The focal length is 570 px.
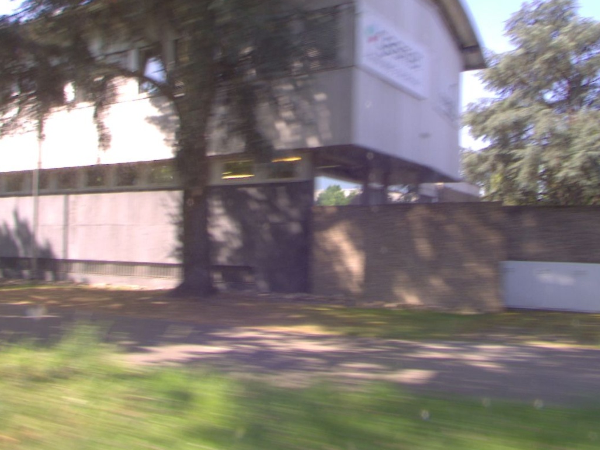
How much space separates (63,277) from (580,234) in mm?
16599

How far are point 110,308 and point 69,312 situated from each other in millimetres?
821

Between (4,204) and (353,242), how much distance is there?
48.7 feet

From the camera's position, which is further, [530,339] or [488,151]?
[488,151]

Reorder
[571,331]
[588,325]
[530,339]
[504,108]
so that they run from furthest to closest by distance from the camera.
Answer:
[504,108]
[588,325]
[571,331]
[530,339]

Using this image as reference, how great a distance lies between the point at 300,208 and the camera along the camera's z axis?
1539cm

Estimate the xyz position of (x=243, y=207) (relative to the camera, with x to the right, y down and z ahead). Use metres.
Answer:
(-1.59, -0.48, 16.41)

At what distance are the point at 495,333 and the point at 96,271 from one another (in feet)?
46.8

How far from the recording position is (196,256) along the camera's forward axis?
13.5 metres

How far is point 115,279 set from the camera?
19066 mm

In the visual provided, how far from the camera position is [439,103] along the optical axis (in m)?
18.5

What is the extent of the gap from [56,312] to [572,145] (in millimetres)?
31052

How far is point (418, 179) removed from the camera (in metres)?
20.5

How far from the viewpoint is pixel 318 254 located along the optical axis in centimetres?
1514

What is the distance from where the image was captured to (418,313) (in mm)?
12815

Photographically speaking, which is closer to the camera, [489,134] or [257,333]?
[257,333]

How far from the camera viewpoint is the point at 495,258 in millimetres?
12737

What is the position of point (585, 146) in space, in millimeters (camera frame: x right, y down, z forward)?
(16469, -4358, 32454)

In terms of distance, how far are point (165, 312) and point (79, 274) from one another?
9471 millimetres

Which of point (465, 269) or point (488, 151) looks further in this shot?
point (488, 151)

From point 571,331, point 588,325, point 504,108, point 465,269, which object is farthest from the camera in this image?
point 504,108

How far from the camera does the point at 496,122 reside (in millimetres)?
35525

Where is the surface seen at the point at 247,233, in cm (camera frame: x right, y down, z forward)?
(-147, 23, 1628)
